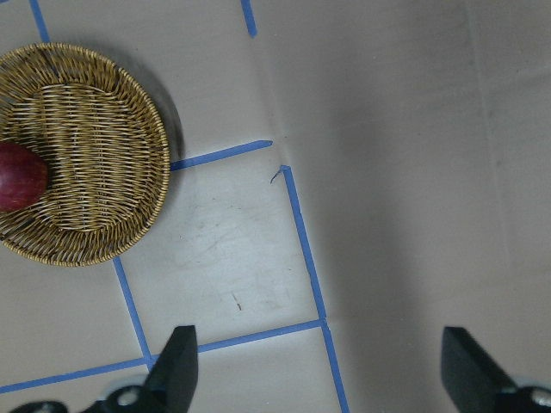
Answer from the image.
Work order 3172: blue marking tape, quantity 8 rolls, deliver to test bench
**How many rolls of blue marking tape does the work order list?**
The work order lists 8 rolls of blue marking tape.

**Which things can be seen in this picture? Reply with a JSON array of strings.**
["woven basket", "dark red rounded item", "blue tape lines", "pale work surface", "black gripper fingers"]

**Tell me the distance from the viewpoint to the dark red apple at pixel <16, 176>. Give it in centimetres. Number only.**
43.1

**What distance is there between the dark red apple at pixel <16, 176> and the paper-covered bench at pixel <413, 129>, in centimetres? Number only.**
44.3

**How far off is the paper-covered bench at pixel <413, 129> from whoever took this picture, in centimetres? Number only.**
46.5

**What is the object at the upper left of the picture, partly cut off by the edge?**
A round woven basket

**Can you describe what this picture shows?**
A robot gripper is over a pale surface marked with blue tape lines, with a woven basket holding a dark red, rounded item at the left.

